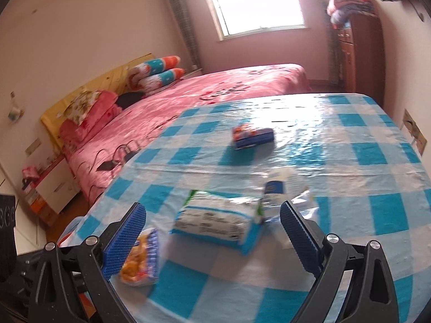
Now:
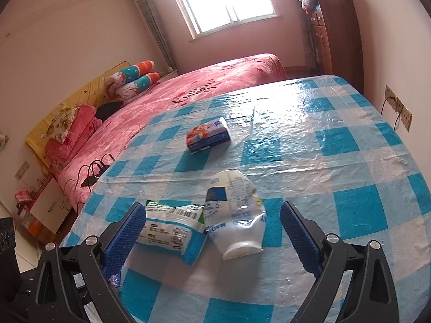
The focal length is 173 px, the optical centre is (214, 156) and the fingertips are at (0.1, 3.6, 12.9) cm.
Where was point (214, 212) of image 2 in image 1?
[272, 204]
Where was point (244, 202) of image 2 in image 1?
[299, 197]
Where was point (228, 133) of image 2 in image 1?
[273, 135]
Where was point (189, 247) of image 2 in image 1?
[248, 237]
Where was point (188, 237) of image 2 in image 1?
[248, 227]
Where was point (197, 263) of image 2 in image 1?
[251, 253]
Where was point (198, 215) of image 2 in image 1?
[256, 207]
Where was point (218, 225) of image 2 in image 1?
[277, 217]
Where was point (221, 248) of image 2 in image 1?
[280, 238]
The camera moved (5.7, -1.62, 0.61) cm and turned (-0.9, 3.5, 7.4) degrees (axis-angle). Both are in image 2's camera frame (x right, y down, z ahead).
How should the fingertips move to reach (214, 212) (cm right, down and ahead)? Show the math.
Match in image 1: (272, 204)
Lens distortion: too large to triangulate
Depth ≈ 16.8 cm
Right of the camera ≈ -0.1 cm
Down from the camera ≈ 5.7 cm
Offset = (right, down, depth) − fingertips = (-0.1, 5.7, 16.8) − (0.1, 3.6, 12.9) = (-0.2, 2.1, 3.9) cm
Between the fingers? no
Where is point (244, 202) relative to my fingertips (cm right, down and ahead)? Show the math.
Match in image 1: (299, 197)
Lens distortion: too large to triangulate
Depth ≈ 16.7 cm
Right of the camera ≈ 3.0 cm
Down from the camera ≈ 4.6 cm
Offset = (right, down, depth) − fingertips = (3.0, 4.6, 16.7) − (0.1, 3.6, 12.9) = (2.9, 1.0, 3.8) cm
Between the fingers? no
